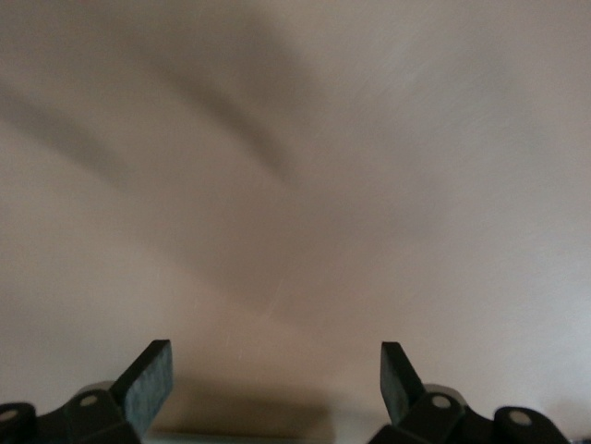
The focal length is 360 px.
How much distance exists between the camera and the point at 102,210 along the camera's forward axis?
215 mm

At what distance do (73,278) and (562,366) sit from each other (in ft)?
1.60

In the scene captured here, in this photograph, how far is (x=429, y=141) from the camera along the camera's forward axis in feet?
0.65

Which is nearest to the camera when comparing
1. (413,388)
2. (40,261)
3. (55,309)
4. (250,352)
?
(413,388)

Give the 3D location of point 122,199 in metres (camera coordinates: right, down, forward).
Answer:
(-0.104, -0.016, 0.211)

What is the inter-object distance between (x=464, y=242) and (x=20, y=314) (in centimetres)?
33.8

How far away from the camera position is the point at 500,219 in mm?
239

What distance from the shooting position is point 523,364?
383mm

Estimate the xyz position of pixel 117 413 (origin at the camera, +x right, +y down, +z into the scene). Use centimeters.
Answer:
(-5.0, 5.2, 9.8)

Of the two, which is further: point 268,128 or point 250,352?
point 250,352

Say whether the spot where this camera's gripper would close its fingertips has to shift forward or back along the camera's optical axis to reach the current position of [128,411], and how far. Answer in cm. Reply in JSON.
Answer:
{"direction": "back", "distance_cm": 5.0}

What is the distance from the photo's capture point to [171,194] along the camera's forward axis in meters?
0.21

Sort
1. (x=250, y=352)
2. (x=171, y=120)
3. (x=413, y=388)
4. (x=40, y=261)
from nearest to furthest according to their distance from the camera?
(x=413, y=388), (x=171, y=120), (x=40, y=261), (x=250, y=352)

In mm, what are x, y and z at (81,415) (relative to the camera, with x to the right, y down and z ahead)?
(-59, 52, 97)

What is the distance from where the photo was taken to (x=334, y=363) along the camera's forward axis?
0.36 metres

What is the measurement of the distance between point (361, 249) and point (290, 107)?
0.11 metres

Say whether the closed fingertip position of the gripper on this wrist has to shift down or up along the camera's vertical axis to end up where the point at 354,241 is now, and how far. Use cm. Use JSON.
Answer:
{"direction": "up", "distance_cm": 5.1}

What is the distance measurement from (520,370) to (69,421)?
1.442 feet

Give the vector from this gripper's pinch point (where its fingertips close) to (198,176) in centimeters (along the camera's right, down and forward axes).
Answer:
(-4.7, -9.0, 3.9)

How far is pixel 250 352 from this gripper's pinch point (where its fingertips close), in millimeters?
182

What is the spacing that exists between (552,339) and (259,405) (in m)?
0.32

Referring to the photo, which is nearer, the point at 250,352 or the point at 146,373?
the point at 146,373

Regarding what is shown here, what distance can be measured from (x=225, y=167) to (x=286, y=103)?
0.165 ft

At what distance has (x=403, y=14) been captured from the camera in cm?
15.5

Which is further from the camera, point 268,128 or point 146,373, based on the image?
point 268,128

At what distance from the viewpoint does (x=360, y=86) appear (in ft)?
0.57

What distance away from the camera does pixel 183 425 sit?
441mm
